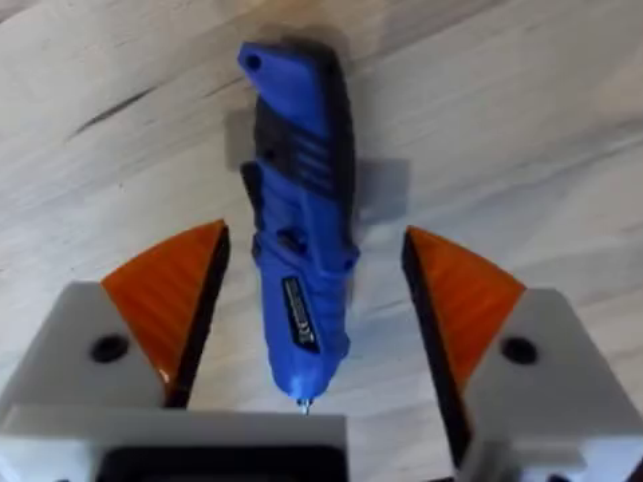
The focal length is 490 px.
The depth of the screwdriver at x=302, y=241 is 9.8 inches.
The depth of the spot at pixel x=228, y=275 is 12.1 inches.
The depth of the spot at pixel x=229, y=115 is 10.3 inches.
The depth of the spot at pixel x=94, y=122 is 10.4 inches.
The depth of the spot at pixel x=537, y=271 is 11.7 inches.
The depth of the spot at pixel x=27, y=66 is 9.9 inches.
